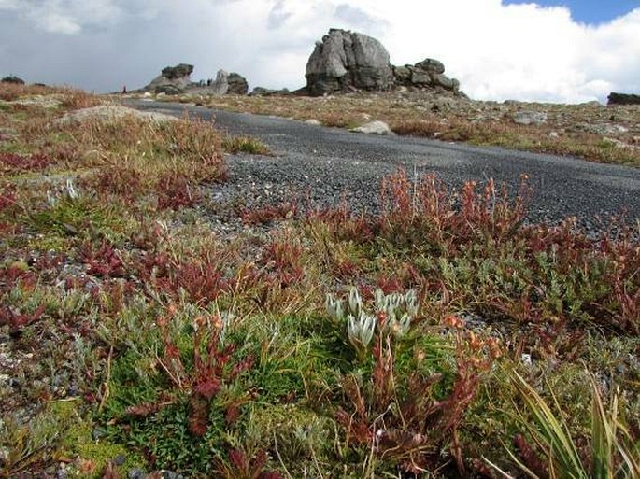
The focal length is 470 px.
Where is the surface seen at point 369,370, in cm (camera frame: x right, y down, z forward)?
(30, 79, 284)

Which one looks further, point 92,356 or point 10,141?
point 10,141

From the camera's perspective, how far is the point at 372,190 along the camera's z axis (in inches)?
305

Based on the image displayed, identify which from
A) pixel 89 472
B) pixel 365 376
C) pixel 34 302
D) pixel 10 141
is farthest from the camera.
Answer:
pixel 10 141

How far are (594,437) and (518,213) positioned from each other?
11.6 feet

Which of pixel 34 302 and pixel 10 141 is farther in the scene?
pixel 10 141

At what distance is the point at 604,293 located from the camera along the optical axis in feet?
13.2

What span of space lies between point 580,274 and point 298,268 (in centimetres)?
261

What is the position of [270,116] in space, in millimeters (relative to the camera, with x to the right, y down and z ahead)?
(-3143, -7829, 29938)

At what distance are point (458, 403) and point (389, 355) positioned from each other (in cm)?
42

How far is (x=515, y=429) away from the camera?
2539mm

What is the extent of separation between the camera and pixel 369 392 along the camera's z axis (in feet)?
8.57

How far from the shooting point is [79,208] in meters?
5.26

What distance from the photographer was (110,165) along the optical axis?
7.49m

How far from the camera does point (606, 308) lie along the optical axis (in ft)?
12.8

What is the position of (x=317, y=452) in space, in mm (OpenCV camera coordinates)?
(-14, 1082, 2395)

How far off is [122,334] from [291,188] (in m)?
4.76

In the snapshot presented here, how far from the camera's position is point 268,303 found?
364cm

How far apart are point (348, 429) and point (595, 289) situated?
9.52ft

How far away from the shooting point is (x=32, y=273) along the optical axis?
3998mm

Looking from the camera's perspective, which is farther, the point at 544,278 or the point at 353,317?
the point at 544,278

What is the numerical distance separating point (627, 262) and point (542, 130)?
74.8 feet

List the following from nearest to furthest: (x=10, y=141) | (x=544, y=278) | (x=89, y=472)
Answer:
(x=89, y=472)
(x=544, y=278)
(x=10, y=141)
